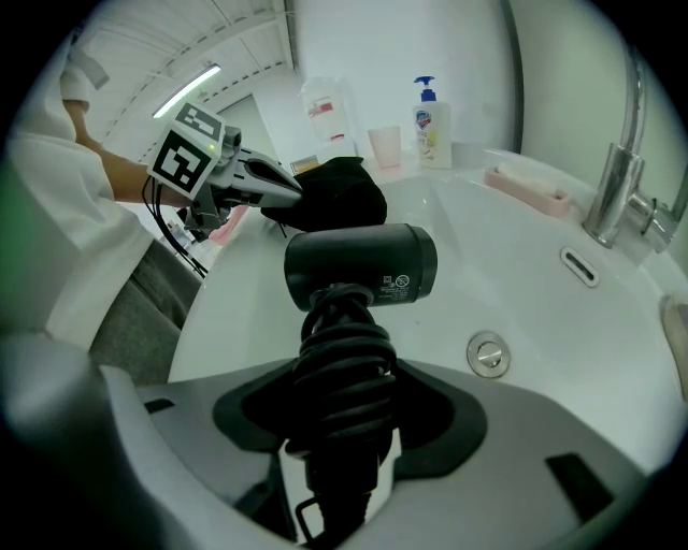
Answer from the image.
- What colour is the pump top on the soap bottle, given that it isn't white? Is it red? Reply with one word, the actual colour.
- Blue
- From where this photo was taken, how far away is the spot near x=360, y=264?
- About 11.8cm
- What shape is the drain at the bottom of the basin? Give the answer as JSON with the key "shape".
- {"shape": "round"}
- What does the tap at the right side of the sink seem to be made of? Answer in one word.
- Metal
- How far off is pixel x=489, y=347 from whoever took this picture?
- About 16.5cm
